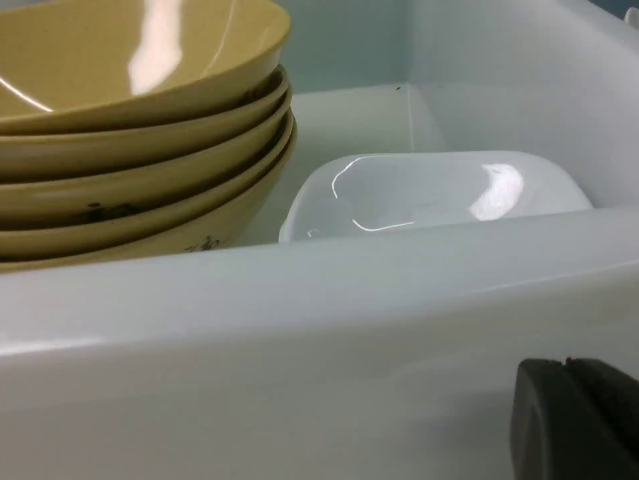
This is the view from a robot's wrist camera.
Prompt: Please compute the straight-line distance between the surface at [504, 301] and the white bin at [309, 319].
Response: 4.0 centimeters

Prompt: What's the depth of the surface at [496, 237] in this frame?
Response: 13.2 centimeters

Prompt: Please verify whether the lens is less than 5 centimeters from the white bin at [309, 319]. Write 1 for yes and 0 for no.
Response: 0

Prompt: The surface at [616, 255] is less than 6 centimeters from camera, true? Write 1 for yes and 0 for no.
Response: 0

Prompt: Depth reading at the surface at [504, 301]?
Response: 12.1 centimeters

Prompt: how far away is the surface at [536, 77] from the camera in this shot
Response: 30.8 centimeters

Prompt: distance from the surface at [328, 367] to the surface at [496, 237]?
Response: 4.6 centimeters

